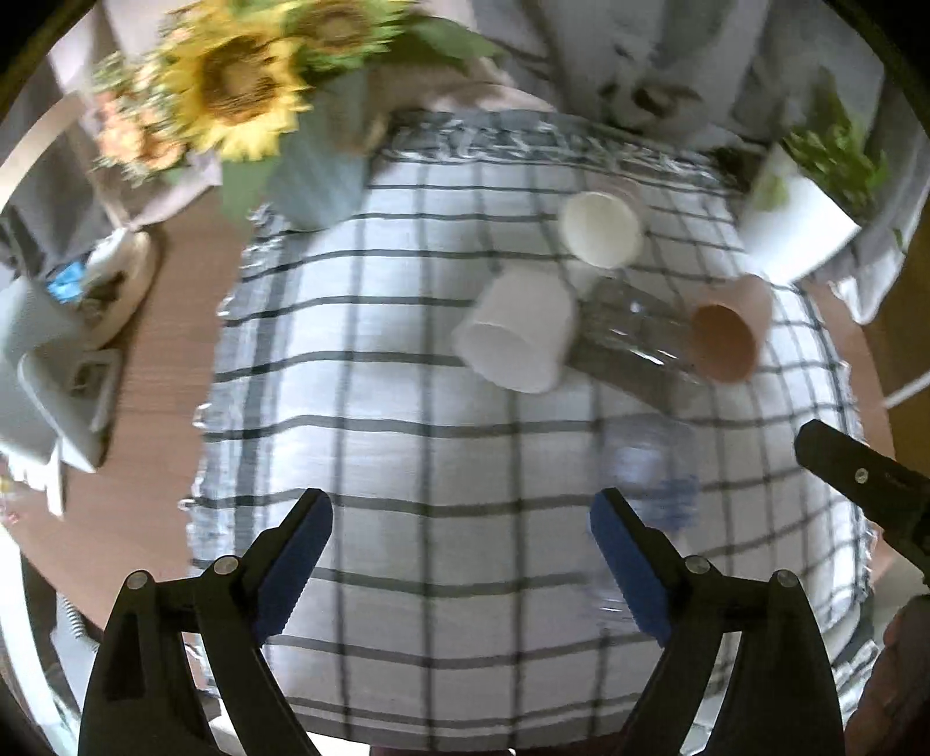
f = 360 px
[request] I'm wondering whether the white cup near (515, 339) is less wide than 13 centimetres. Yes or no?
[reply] yes
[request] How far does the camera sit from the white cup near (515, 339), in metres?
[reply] Somewhere near 0.199 metres.
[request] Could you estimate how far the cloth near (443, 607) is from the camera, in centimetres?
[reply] 19.9 centimetres.
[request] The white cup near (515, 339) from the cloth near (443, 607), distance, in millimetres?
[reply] Roughly 171 millimetres.
